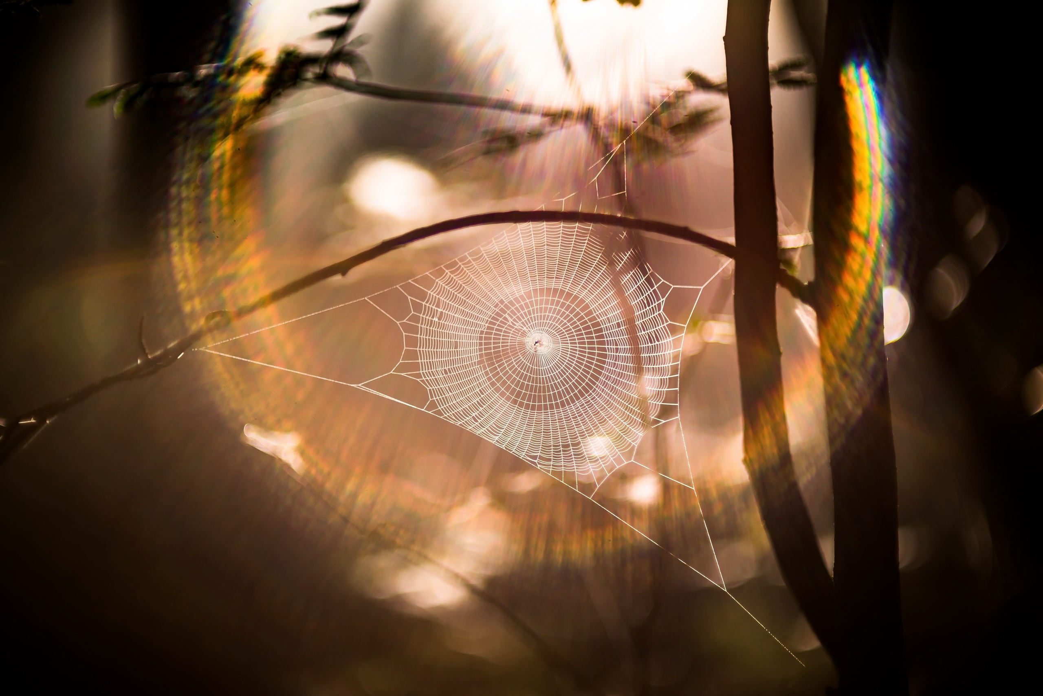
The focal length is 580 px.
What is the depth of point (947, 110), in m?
0.431
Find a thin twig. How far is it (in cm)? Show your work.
Location: (443, 97)
Endpoints: (310, 80), (581, 116)
Apparent size = sqrt((581 - 310)^2 + (116 - 80)^2) = 273 px
Physical size: about 21.0 cm
Distance from the camera = focal length * physical size / apparent size = 580 * 21.0 / 273 = 44.6 cm
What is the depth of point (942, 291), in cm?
43.0
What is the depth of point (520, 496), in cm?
44.2
